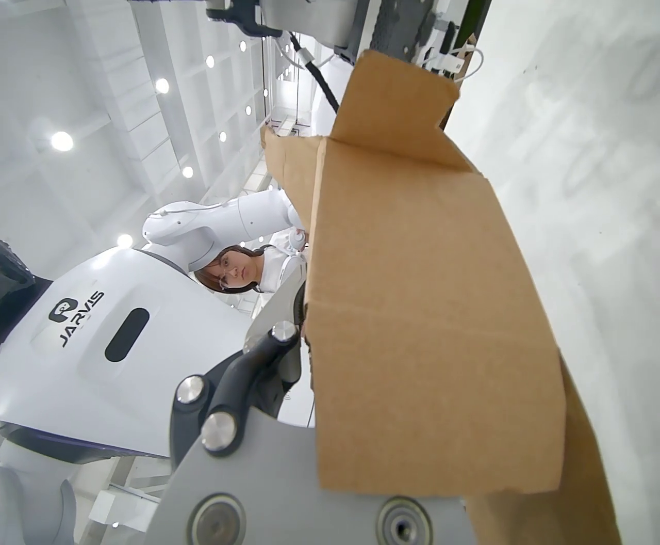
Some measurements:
Input: What's farther from the viewpoint: the point at (213, 224) or the point at (379, 245)? Tell me briefly.
Output: I'd go with the point at (213, 224).
Input: What's the distance from my viewpoint to the point at (388, 243), in mm? Tell me briefly.
Output: Around 76 millimeters.
Input: What's the depth to the point at (590, 217), in mm? Tell me briefly.
Output: 185 millimeters.
Input: What's the range from the camera to the point at (399, 289), in mm? Tell me briefly.
Output: The point at (399, 289) sits about 67 millimeters away.
